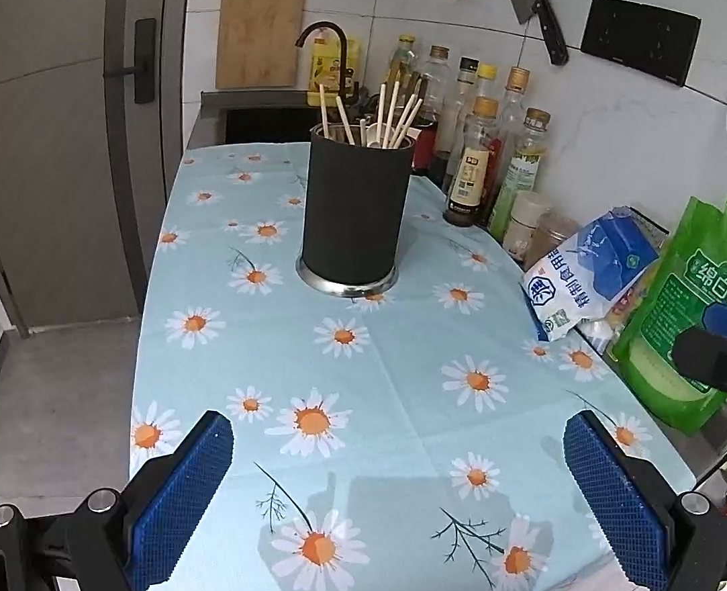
farther-by the blue-white salt bag at x=588, y=275 vs the daisy-print tablecloth at x=400, y=389	2.9 inches
camera-to-black cylindrical utensil holder at x=354, y=207 distance	15.6 inches
larger camera distance point x=75, y=246 or point x=363, y=241	point x=75, y=246
